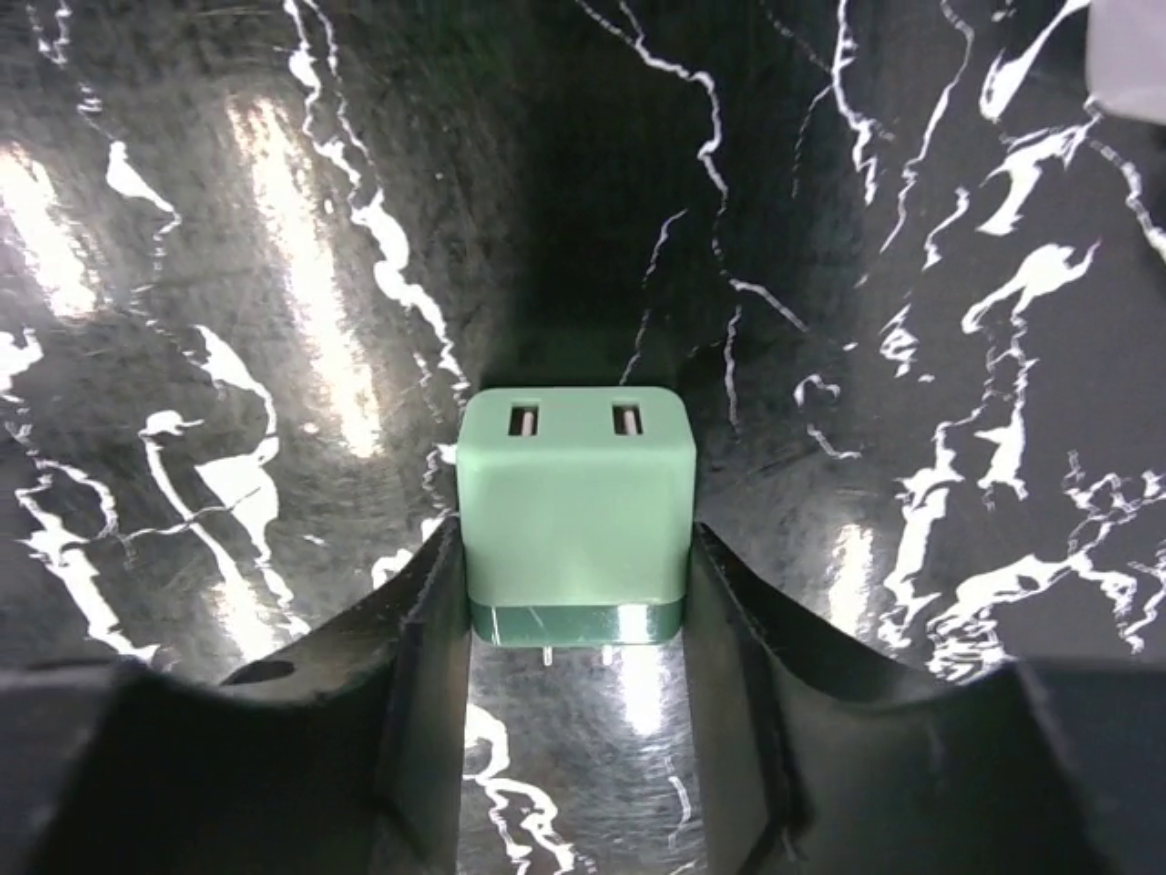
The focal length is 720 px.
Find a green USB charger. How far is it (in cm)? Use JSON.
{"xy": [576, 478], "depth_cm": 11.6}
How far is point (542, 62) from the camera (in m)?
0.106
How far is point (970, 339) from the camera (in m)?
0.133
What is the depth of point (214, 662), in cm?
17.7
